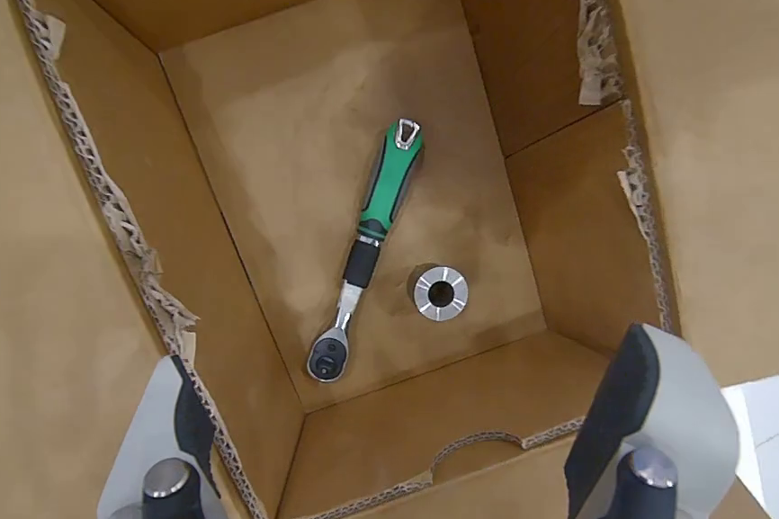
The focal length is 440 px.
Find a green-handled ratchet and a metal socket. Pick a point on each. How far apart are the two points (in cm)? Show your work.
Green-handled ratchet: pixel (365, 251), depth ≈ 32.2 cm
Metal socket: pixel (438, 290), depth ≈ 31.3 cm
Offset across the image ≈ 6.1 cm
Depth offset = 32.2 - 31.3 = 0.9 cm
Total distance = √(offset across the image² + depth offset²) = √(6.1² + 0.9²) = 6.2 cm
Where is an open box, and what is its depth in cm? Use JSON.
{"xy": [308, 17], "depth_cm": 30.4}
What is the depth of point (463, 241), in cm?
34.7
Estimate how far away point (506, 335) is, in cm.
36.5
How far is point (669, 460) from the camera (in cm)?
7.5
